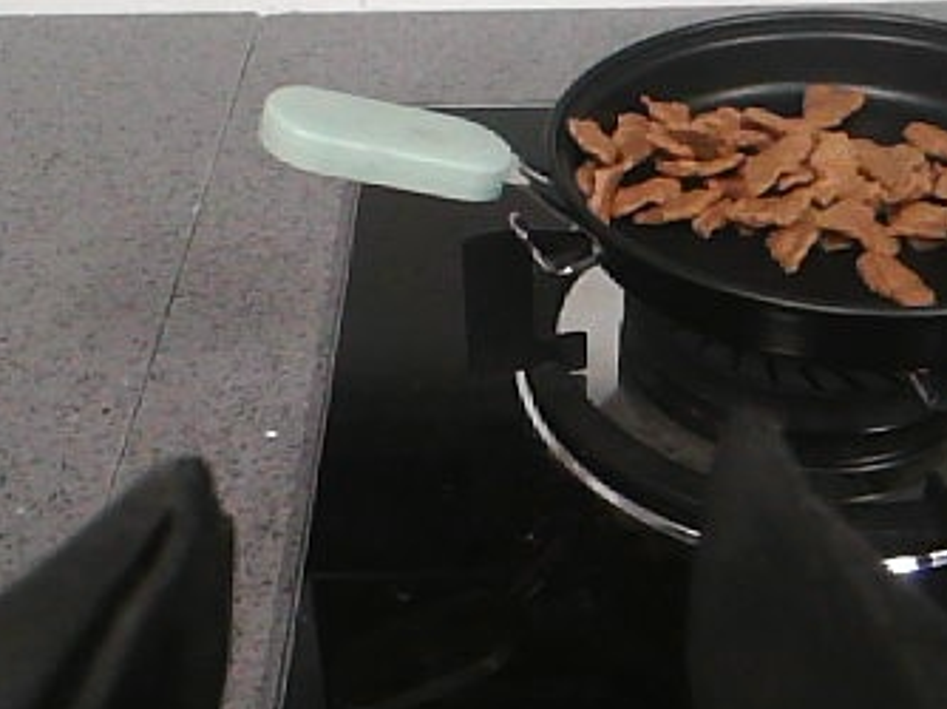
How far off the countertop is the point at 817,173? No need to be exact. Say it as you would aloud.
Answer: Eight centimetres.
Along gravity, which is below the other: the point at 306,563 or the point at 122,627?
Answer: The point at 306,563.
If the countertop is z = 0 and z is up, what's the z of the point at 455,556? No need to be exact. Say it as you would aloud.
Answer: Zero centimetres.
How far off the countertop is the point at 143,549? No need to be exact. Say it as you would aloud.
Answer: Twenty-two centimetres.
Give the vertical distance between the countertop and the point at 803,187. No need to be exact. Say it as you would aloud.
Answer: Eight centimetres.
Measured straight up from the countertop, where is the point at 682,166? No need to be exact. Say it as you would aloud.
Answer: Eight centimetres.
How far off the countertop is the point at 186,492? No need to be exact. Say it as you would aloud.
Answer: Twenty-one centimetres.
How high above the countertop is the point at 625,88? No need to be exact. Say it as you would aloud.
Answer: Eight centimetres.
